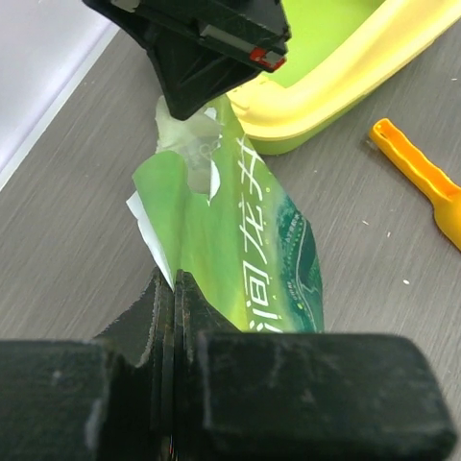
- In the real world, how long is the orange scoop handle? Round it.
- Probably 11 centimeters.
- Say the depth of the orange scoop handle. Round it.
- Somewhere near 42 centimeters.
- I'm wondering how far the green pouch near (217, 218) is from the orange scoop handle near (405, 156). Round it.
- roughly 32 centimeters
